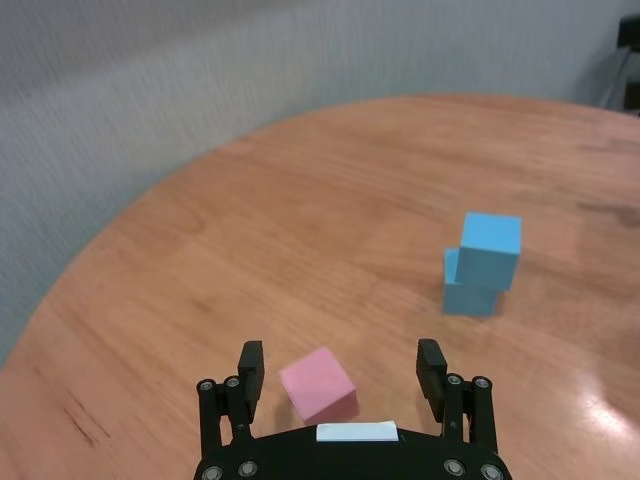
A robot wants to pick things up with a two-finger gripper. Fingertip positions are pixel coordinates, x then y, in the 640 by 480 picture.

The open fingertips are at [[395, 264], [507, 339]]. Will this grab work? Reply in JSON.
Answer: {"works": false, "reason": "slips"}

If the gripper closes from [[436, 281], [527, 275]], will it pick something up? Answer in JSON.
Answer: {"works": true}

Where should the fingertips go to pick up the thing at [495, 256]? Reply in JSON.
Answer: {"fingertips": [[425, 262], [532, 274]]}

